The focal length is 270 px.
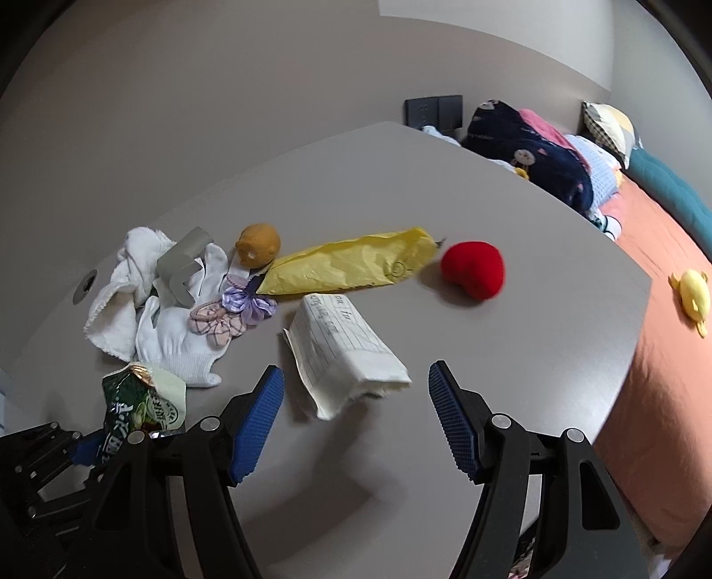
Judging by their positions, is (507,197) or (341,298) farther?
(507,197)

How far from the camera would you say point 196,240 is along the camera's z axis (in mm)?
211

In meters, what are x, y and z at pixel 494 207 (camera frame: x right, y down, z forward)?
(0.145, -0.097, 0.249)

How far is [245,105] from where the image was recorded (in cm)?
29.2

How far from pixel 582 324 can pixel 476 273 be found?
0.10 metres

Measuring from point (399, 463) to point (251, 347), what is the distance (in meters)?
0.12

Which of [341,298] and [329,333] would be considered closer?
[329,333]

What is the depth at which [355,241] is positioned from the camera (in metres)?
0.19

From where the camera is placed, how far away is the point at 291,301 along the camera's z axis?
0.653 feet

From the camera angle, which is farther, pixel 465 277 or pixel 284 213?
pixel 284 213

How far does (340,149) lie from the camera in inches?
14.23

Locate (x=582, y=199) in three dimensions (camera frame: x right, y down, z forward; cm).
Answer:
(41.7, -18.4, 35.0)

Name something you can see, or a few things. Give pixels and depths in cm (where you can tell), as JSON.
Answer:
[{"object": "white glove", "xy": [178, 339], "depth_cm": 16.8}, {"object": "orange bed", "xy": [668, 379]}, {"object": "red plush", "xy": [474, 270], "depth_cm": 17.2}, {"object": "folded lined paper", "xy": [343, 352], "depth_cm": 13.4}, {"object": "brown ball", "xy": [258, 245], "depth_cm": 20.4}, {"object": "yellow plastic bag", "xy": [356, 267], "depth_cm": 19.4}]

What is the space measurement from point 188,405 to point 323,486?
0.350 feet

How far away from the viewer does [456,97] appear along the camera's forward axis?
0.46 metres

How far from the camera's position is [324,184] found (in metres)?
0.30

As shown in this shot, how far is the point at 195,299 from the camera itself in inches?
7.73

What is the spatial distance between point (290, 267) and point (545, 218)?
26.3cm
